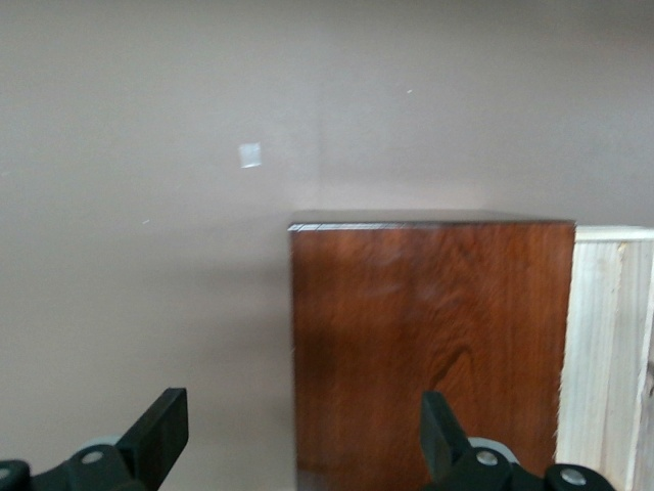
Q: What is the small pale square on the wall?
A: It looks like a small piece of tape or paper, though it's hard to be sure which.
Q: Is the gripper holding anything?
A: No, its two black fingers are apart with nothing gripped between them.
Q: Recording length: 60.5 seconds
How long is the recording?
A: 60.5 seconds
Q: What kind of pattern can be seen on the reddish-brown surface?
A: wood grain
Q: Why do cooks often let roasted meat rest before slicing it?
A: Resting helps the meat keep more of its juices when it is cut.
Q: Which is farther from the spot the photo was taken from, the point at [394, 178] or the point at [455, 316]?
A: The point at [394, 178]
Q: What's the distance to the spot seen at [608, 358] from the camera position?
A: 477mm
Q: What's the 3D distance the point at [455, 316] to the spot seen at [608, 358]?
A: 265mm
